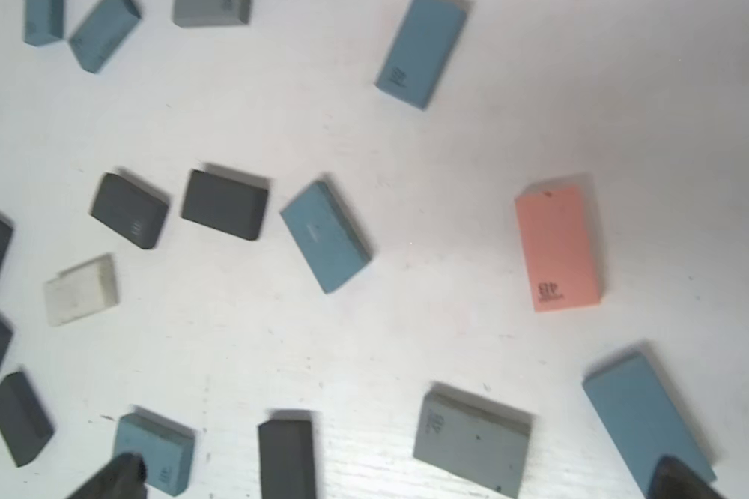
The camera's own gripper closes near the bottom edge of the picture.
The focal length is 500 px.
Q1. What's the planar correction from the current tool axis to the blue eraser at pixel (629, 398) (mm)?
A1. right by 88 mm, down by 57 mm

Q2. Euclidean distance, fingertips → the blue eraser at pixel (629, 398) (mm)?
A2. 128 mm

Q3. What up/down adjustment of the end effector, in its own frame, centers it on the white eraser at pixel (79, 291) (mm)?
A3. down by 83 mm

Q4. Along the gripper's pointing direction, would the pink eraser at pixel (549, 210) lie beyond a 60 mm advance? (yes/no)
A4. yes

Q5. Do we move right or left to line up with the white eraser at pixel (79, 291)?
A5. left

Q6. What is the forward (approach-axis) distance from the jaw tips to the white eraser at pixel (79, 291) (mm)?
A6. 168 mm

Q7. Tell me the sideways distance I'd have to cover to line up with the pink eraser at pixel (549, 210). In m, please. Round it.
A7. right by 0.06 m

